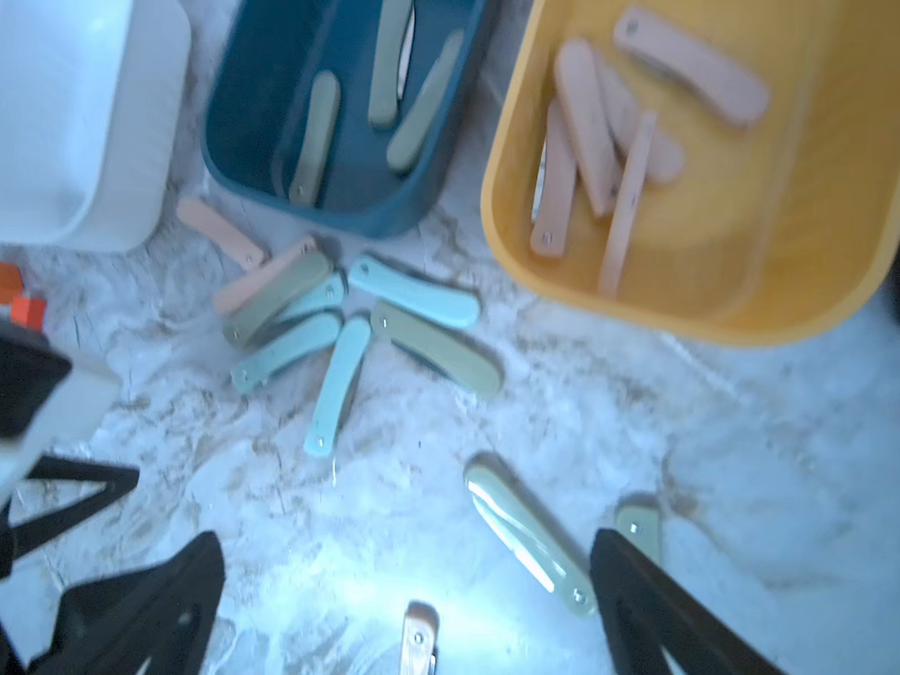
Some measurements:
> Compared with the left side of the image, does the right side show more or less of the yellow tub near (813, 203)?
more
> Which half, bottom or top, does the yellow tub near (813, 203) occupy after the frame is given a three-quarter turn clockwise?
top
